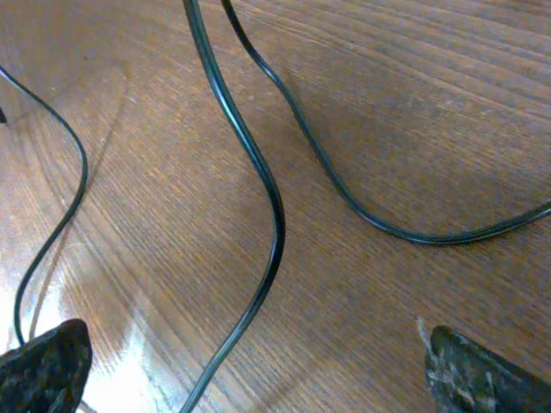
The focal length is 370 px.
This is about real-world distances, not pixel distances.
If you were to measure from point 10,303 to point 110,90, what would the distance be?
15.5 centimetres

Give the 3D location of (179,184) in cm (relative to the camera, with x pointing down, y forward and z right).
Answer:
(-1.2, 19.5, -5.1)

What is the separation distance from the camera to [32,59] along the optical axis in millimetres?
349

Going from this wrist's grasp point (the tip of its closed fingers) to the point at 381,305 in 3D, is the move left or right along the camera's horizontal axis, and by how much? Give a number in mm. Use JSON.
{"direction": "right", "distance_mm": 40}

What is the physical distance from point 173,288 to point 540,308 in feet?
0.451

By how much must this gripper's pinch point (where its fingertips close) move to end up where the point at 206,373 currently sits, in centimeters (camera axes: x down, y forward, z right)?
(2.5, 3.7, -2.1)

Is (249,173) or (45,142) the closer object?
(249,173)

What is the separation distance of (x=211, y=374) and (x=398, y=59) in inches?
6.02

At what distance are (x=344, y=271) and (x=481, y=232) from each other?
47 mm

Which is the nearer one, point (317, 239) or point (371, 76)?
point (317, 239)

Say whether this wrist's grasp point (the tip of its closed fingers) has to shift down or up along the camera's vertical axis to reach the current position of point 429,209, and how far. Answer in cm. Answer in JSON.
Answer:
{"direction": "up", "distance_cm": 3.3}

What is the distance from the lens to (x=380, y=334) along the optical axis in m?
0.126

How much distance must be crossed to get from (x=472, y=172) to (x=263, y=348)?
0.100 metres

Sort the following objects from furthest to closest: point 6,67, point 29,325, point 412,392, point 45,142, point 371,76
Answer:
1. point 6,67
2. point 45,142
3. point 29,325
4. point 371,76
5. point 412,392

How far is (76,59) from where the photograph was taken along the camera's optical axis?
308 mm

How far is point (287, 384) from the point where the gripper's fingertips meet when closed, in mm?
48

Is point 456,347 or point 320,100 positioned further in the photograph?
point 320,100

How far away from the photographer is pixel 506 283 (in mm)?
117

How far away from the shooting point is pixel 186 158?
0.201 metres

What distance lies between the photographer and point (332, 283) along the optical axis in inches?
5.51

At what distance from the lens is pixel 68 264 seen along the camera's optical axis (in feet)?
0.681

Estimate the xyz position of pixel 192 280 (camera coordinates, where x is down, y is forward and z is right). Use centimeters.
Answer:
(3.4, 16.7, -3.8)

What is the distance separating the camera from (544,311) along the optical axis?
11.1 cm

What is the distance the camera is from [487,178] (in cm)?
13.2

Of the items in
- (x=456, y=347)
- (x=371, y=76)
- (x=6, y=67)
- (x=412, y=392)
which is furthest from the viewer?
(x=6, y=67)

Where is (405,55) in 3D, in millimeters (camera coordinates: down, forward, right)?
(-67, 167, 58)

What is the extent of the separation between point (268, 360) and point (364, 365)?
0.116ft
